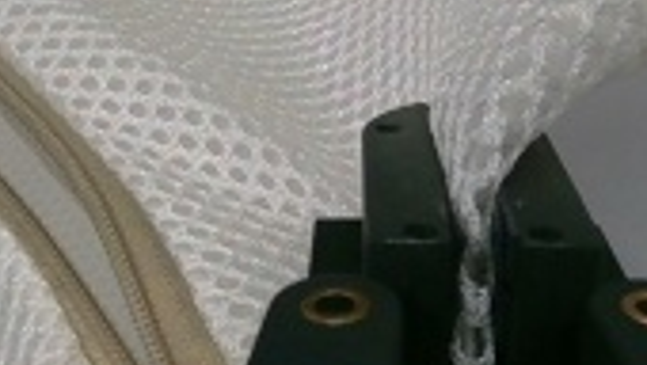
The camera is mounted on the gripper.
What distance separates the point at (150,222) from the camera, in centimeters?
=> ~10.8 cm
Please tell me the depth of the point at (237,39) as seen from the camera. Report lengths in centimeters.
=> ~16.8 cm
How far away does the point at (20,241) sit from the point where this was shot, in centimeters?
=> ~11.8 cm
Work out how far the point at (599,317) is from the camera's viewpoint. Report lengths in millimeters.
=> ~67 mm
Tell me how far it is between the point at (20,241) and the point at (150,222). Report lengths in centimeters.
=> ~2.2 cm
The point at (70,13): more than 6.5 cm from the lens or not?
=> yep
